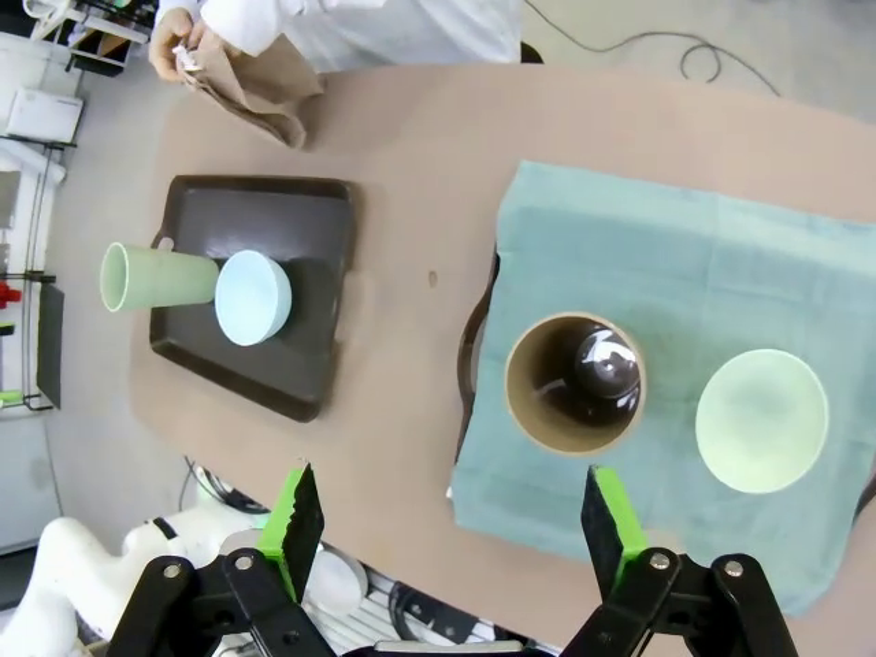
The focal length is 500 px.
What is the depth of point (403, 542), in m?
0.55
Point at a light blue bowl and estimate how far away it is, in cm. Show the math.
Location: (253, 290)
Opposite edges: (253, 251), (253, 344)
Span in the image = 344 - 251 = 93 px
Physical span: about 11.0 cm
Distance = focal length * physical span / span in the image = 500 * 11.0 / 93 = 59.1 cm
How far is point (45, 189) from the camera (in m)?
2.86
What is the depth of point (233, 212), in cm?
64.5
